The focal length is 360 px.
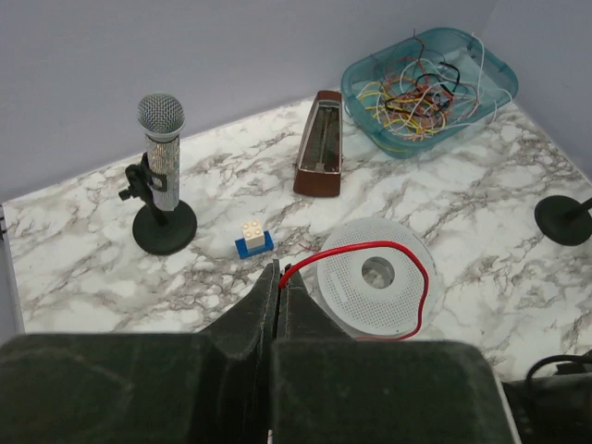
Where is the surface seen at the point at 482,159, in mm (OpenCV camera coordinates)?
(399, -145, 781)

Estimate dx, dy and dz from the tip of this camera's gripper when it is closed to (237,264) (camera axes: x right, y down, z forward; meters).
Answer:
(-0.104, 0.049, 0.503)

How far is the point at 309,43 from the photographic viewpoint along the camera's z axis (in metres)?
0.706

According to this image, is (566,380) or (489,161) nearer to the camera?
(566,380)

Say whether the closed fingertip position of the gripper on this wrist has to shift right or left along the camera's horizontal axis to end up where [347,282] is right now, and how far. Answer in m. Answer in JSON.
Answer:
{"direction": "right", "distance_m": 0.084}

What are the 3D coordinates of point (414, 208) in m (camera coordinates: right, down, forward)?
(0.231, -0.035, 0.720)

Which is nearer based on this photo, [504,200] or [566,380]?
[566,380]

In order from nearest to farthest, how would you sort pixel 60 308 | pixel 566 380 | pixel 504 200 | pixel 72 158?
pixel 566 380 → pixel 60 308 → pixel 72 158 → pixel 504 200

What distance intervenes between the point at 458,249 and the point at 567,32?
1.695 feet

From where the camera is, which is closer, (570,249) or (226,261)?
(226,261)

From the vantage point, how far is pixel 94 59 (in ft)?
1.792

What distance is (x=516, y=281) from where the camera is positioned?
2.183ft

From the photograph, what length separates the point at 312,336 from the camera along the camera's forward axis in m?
0.078

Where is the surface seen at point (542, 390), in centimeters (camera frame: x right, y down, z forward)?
(18.0, 12.1, 26.5)

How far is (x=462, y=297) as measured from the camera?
2.122ft

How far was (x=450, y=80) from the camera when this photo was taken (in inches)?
34.07

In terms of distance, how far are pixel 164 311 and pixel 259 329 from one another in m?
0.583

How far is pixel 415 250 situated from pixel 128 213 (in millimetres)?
529

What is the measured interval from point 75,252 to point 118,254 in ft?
0.255

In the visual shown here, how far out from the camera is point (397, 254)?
0.604 meters

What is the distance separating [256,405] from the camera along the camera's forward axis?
0.062 meters

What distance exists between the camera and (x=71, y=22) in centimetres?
49.0

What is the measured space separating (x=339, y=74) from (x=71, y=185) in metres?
0.613

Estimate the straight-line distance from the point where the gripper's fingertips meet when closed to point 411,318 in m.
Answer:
0.465

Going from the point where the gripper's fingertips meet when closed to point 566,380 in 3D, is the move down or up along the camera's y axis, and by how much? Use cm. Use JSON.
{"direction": "down", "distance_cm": 8.8}

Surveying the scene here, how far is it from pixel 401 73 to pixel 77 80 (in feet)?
2.195

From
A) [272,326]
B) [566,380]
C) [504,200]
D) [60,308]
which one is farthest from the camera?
[504,200]
